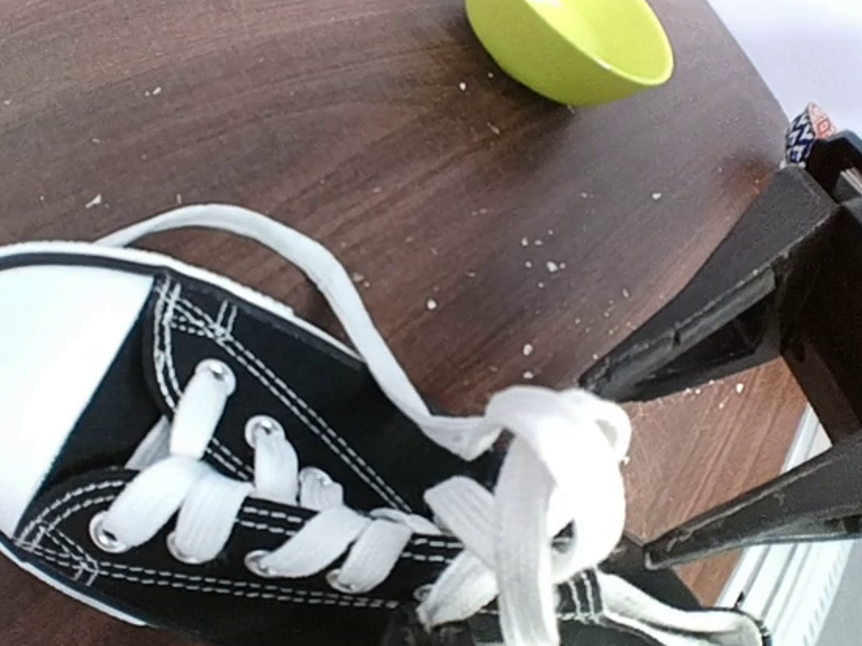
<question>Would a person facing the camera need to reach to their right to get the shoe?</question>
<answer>yes</answer>
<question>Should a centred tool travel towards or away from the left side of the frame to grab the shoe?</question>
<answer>towards</answer>
